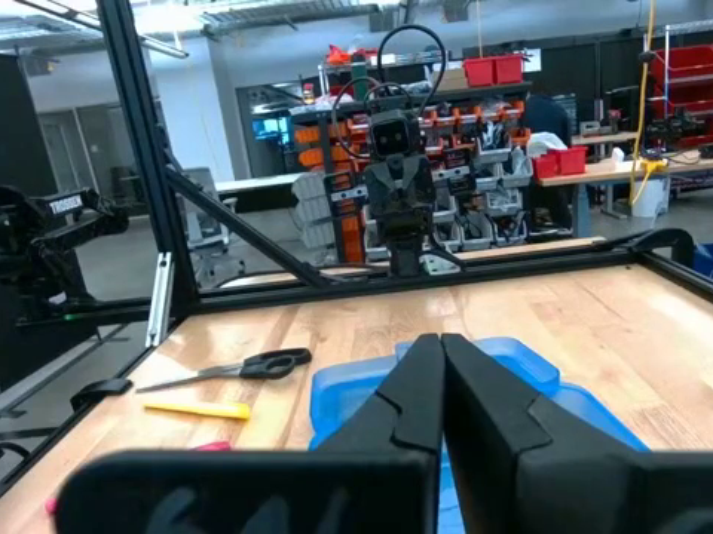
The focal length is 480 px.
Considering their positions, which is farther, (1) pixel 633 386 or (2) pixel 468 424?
(1) pixel 633 386

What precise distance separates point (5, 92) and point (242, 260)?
162.5 cm

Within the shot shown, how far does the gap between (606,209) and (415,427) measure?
3.93m

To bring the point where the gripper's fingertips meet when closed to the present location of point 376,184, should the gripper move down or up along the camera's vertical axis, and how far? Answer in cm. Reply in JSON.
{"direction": "up", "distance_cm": 11.4}

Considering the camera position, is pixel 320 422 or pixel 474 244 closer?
pixel 320 422

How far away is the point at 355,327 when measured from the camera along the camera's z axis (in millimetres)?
639

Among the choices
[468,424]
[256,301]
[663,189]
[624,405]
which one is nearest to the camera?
[468,424]

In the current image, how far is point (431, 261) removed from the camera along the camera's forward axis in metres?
0.78

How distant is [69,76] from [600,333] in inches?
206.72

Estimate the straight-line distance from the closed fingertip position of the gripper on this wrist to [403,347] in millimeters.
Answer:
429

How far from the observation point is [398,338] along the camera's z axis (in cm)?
58.5

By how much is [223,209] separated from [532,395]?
2.321 ft

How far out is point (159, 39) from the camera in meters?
4.48

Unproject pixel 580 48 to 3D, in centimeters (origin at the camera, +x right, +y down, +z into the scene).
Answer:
(172.8, -169.2, 358.7)

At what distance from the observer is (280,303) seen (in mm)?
762

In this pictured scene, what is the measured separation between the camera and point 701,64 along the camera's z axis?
10.733ft

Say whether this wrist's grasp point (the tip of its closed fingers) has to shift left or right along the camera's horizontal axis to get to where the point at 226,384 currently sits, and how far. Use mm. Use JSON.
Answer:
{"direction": "left", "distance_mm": 160}

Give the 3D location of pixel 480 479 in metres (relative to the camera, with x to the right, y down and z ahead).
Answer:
(0.019, 0.032, 0.071)

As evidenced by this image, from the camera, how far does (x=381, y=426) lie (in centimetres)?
6.4

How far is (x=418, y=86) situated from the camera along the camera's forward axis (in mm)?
2173

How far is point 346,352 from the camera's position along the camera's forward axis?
1.885ft

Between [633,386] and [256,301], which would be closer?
[633,386]

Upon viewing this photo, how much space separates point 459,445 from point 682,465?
0.05m

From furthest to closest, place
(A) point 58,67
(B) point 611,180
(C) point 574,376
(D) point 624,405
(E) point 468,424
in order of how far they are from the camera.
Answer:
1. (A) point 58,67
2. (B) point 611,180
3. (C) point 574,376
4. (D) point 624,405
5. (E) point 468,424

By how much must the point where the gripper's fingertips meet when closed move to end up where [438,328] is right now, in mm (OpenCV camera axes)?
(85, 58, 487)

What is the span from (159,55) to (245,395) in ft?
15.80

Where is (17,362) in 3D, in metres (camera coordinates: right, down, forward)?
(-1.628, 0.462, 2.424)
